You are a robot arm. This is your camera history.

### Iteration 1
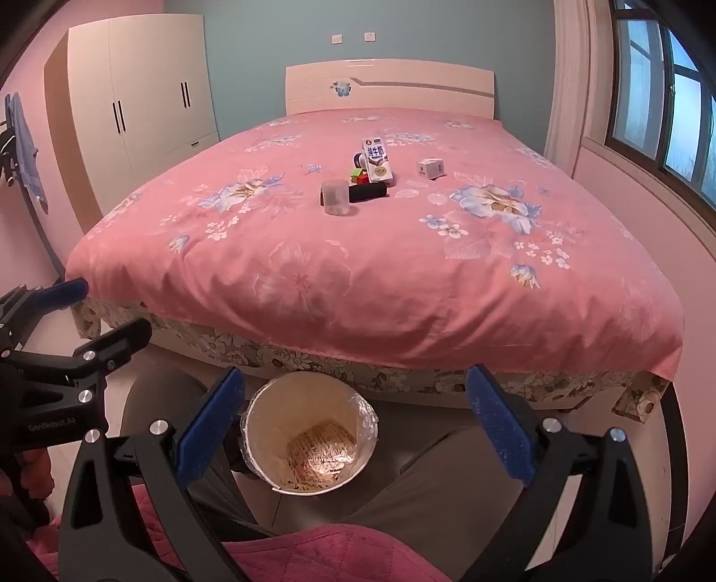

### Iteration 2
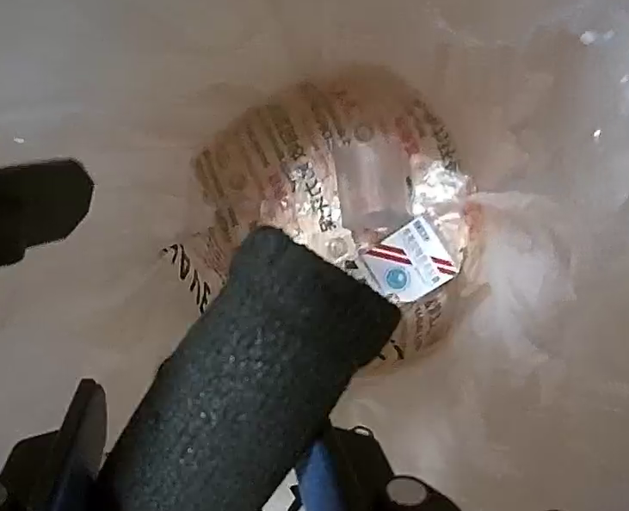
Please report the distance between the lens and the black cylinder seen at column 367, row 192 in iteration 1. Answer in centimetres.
52.6 centimetres

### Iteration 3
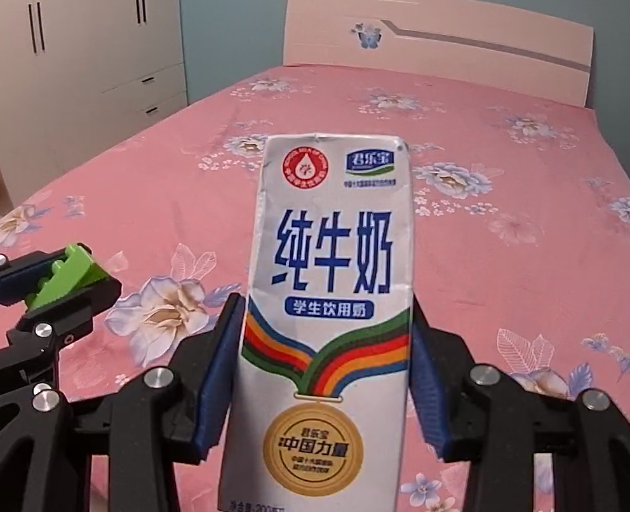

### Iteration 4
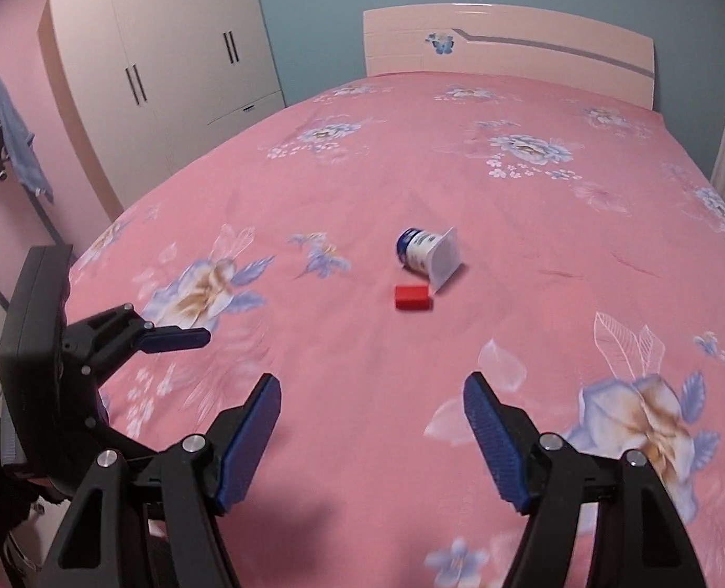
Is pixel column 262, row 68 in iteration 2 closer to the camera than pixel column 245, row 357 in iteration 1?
Yes
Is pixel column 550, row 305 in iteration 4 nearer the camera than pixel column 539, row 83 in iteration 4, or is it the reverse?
Pixel column 550, row 305 in iteration 4
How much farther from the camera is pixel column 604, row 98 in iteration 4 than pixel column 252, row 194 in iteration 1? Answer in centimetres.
47.6 centimetres
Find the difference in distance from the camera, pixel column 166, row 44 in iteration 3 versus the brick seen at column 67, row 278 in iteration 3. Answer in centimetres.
214.6 centimetres
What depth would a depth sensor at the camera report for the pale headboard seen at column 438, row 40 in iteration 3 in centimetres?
176.7 centimetres
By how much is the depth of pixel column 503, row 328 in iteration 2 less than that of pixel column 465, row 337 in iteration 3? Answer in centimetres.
34.5 centimetres
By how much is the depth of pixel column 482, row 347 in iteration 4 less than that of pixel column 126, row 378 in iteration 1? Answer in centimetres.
49.7 centimetres
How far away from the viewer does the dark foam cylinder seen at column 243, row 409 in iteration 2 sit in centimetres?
8.4 centimetres
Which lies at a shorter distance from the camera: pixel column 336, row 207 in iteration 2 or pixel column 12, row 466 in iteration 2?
Pixel column 12, row 466 in iteration 2
